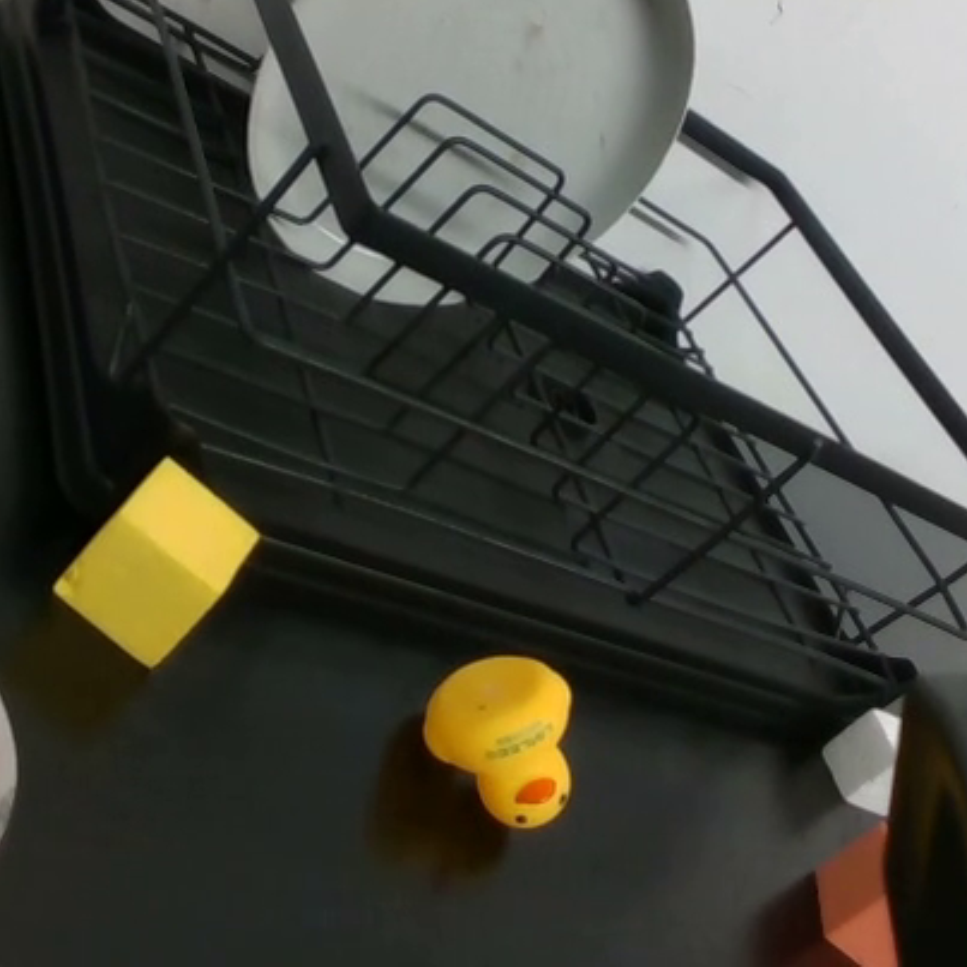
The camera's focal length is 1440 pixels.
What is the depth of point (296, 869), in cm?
39.4
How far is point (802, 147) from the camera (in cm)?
85.5
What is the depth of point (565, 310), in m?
0.41
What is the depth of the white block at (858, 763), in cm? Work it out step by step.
Physical size: about 3.8 cm
Opposite edges: (853, 804), (865, 716)
Size in pixels = sqrt((865 - 853)^2 + (804 - 716)^2) = 89 px
Distance = focal length * physical size / size in pixels = 1440 * 3.8 / 89 = 61.5 cm
